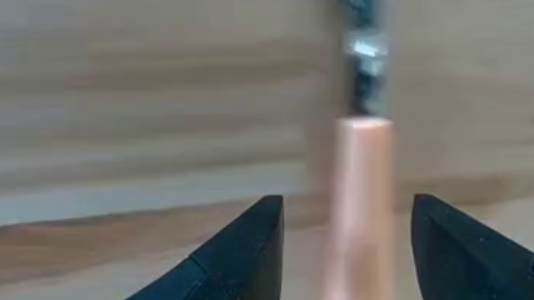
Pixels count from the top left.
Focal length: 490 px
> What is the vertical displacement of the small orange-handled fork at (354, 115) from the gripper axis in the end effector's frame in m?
up by 0.016 meters
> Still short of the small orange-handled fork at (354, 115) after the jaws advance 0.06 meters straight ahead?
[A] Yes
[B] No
B
